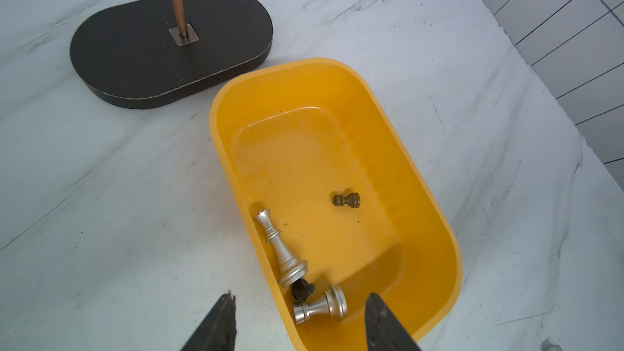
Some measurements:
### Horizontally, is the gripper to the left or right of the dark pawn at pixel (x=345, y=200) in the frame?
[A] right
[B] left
B

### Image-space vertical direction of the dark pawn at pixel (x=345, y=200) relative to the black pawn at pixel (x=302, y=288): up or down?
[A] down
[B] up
B

